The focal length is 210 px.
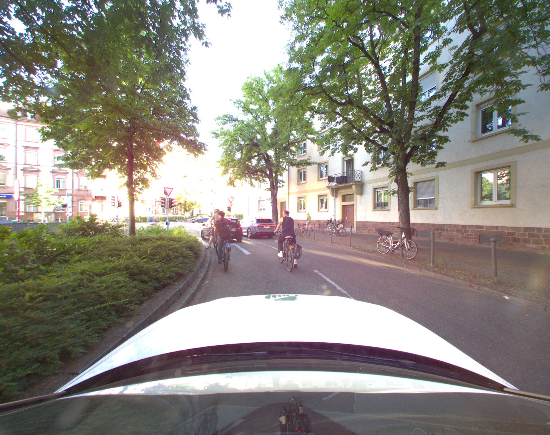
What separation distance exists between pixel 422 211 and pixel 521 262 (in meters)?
6.01

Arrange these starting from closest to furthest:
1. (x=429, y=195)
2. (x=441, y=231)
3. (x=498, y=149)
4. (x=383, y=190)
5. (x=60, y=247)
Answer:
(x=60, y=247)
(x=498, y=149)
(x=441, y=231)
(x=429, y=195)
(x=383, y=190)

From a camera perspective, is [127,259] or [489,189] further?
[489,189]

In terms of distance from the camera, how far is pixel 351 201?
1698 cm

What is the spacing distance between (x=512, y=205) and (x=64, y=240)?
15439 millimetres

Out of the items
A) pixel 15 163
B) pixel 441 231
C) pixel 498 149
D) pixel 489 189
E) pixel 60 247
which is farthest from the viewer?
pixel 15 163

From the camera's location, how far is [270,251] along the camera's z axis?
9085 mm

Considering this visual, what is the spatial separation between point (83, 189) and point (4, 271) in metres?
43.3

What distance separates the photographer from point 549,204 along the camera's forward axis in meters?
7.21

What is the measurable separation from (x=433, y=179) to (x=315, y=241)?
288 inches

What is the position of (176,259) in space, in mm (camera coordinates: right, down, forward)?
(-2338, 979, 4683)

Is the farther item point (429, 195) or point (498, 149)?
point (429, 195)

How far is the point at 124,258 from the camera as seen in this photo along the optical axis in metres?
3.86

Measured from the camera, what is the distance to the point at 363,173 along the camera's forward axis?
15949 millimetres

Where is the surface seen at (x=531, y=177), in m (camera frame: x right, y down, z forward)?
(9.40, -1.44, 7.67)

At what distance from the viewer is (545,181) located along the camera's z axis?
7314mm

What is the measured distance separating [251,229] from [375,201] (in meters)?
9.26

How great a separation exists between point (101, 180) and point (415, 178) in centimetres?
4538

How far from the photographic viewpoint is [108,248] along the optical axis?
462 cm

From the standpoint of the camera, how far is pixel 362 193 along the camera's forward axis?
16025mm

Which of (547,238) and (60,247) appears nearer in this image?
(60,247)

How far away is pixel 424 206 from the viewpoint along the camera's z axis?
11.9 metres

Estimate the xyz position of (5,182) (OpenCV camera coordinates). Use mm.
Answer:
(-41617, -5009, 31311)
